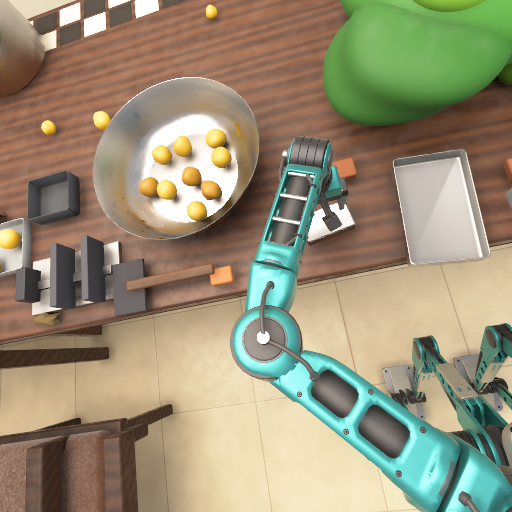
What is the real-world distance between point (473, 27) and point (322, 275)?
1.838 feet

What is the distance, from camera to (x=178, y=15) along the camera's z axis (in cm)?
111.0

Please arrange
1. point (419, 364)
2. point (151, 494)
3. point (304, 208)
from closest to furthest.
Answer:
point (304, 208) < point (419, 364) < point (151, 494)

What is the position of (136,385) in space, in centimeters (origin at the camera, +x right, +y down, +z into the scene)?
(-57.2, 62.0, 161.1)

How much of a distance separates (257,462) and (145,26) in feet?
5.605

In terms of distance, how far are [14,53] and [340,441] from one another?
1.829 m

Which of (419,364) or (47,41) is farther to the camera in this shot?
(47,41)

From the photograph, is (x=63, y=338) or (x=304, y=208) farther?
(x=63, y=338)

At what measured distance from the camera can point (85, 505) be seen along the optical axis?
40.75 inches

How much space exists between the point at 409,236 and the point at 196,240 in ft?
1.737

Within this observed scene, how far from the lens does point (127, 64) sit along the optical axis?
110.7 centimetres

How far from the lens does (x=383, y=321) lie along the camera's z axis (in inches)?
56.71

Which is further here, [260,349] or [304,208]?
[304,208]

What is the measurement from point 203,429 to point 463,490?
1.379 metres

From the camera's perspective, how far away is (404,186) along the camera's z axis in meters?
0.811

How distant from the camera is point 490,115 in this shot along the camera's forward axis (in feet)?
2.656

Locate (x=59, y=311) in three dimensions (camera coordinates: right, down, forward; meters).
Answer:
(-0.549, 0.155, 0.940)

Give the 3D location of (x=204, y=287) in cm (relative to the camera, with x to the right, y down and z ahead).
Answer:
(-13.2, 8.1, 86.4)

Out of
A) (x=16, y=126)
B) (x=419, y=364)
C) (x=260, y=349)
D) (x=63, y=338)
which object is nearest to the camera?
(x=260, y=349)

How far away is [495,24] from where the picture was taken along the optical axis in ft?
2.019

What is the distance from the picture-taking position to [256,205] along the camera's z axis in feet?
2.909

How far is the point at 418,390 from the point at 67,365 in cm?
162.2

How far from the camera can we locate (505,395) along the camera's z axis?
3.746ft
